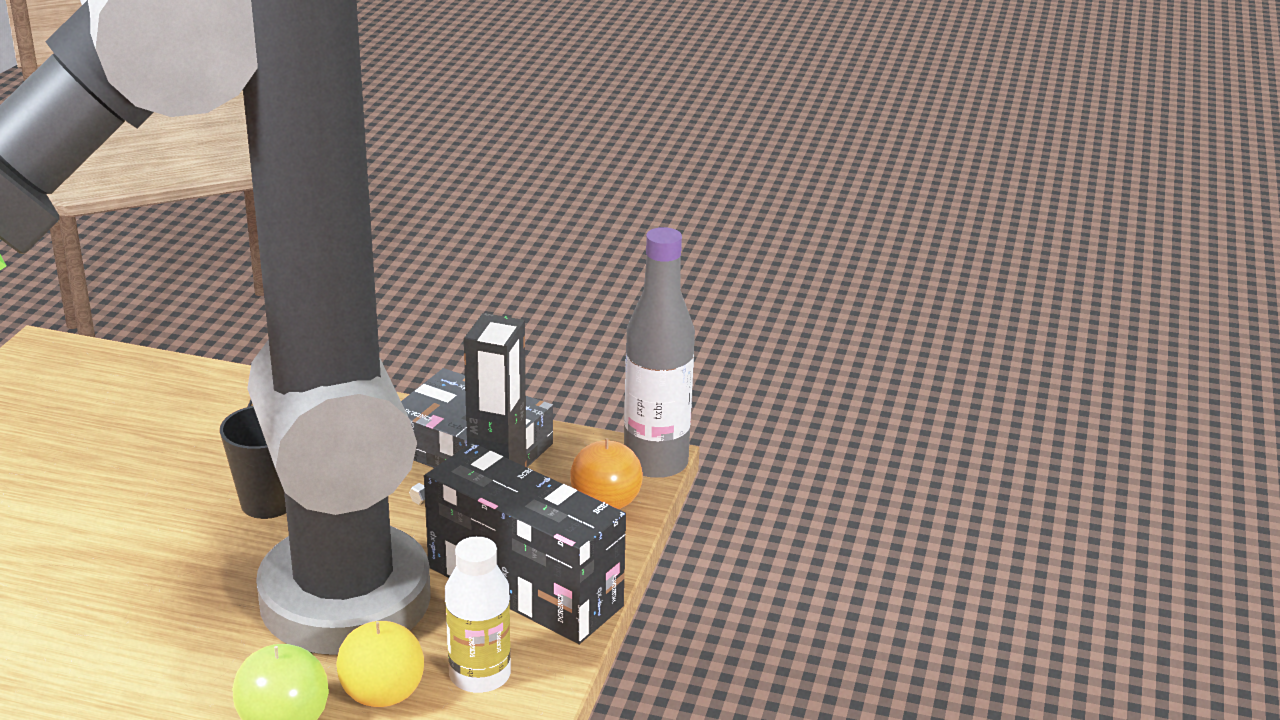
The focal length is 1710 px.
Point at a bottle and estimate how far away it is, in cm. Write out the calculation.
Pixel: (660, 363)
Endpoints: (626, 351), (693, 353)
Size in the image = √((693 − 626)² + (353 − 351)²) = 67 px
Physical size ≈ 5.8 cm
Depth = focal length × physical size ÷ size in the image = 1710 × 5.8 ÷ 67 = 148.0 cm
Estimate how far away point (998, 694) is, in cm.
259.4
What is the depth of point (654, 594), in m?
2.775
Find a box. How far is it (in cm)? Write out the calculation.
Pixel: (496, 386)
Endpoints: (493, 315), (496, 453)
Size in the image = √((496 − 493)² + (453 − 315)²) = 138 px
Physical size ≈ 11.8 cm
Depth = focal length × physical size ÷ size in the image = 1710 × 11.8 ÷ 138 = 146.2 cm
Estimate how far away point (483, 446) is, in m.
1.439
